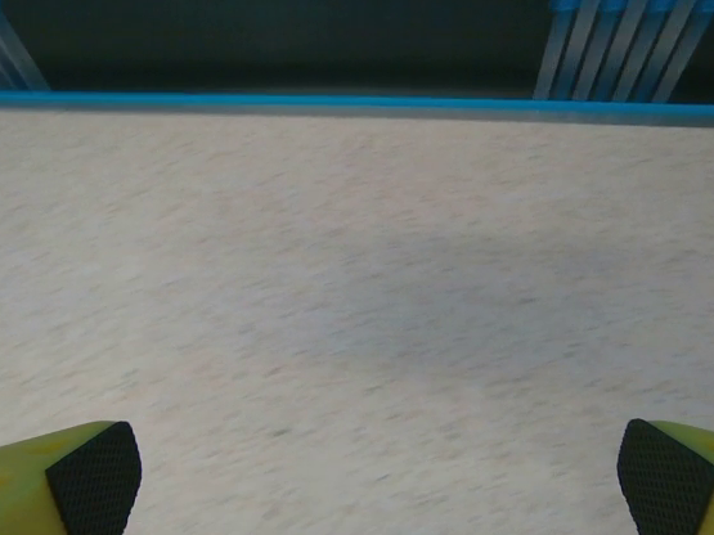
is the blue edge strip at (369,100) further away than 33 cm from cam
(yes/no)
yes
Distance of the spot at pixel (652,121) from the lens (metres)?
0.444
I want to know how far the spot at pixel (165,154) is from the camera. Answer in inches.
17.4
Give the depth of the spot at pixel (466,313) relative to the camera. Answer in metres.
0.338
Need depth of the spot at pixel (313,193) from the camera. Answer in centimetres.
40.7
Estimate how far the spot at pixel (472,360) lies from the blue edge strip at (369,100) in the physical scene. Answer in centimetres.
26.9
